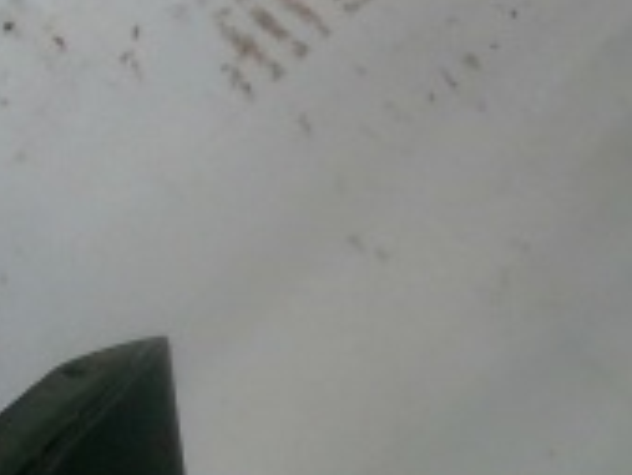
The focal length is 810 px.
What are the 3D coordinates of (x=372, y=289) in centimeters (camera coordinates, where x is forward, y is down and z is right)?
(29.8, 1.9, 2.1)

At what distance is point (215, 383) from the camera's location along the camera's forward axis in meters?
0.302

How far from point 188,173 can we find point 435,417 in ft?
0.411

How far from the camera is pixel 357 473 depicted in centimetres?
30.0

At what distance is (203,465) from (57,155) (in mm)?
121

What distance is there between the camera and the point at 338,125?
29.7cm

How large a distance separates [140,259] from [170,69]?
0.067 m

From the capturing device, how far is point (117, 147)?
0.990 ft

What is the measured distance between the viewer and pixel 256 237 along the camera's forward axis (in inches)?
11.81

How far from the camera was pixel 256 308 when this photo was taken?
11.84 inches

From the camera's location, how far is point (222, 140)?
0.983 ft

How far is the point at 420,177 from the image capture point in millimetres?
296

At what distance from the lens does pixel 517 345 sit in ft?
0.971

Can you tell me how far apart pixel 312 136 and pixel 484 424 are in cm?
12.4

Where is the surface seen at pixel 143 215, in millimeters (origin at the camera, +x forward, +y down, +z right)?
(302, -7, -59)

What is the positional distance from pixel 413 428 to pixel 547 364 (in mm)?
56

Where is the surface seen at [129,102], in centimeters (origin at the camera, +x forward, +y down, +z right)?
(30.1, -4.6, -6.3)

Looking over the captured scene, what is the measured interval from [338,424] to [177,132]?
0.119m
